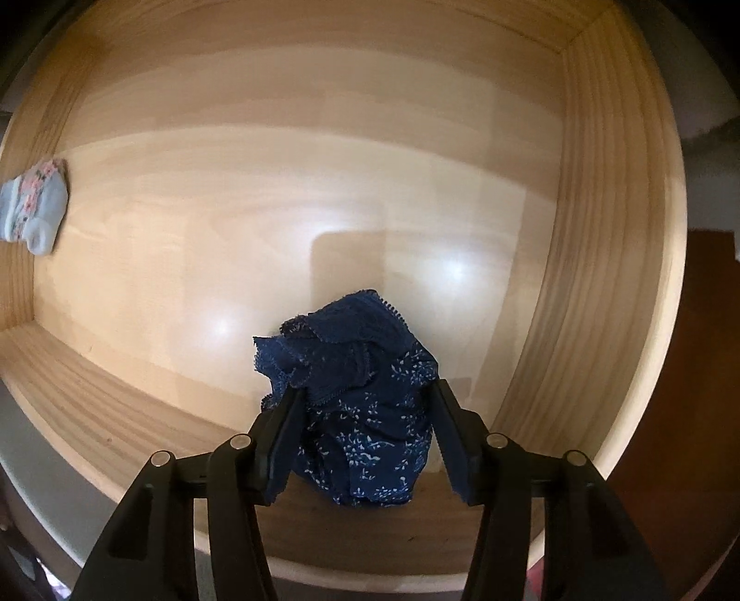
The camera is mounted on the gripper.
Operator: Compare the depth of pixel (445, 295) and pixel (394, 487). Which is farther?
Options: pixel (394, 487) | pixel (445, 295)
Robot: pixel (445, 295)
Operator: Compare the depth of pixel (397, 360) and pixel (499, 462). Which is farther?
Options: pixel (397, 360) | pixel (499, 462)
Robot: pixel (397, 360)
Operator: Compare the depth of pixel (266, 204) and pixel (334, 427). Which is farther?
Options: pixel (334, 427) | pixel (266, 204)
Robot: pixel (266, 204)
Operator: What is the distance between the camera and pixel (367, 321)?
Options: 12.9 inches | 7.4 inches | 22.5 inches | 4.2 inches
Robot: 4.2 inches
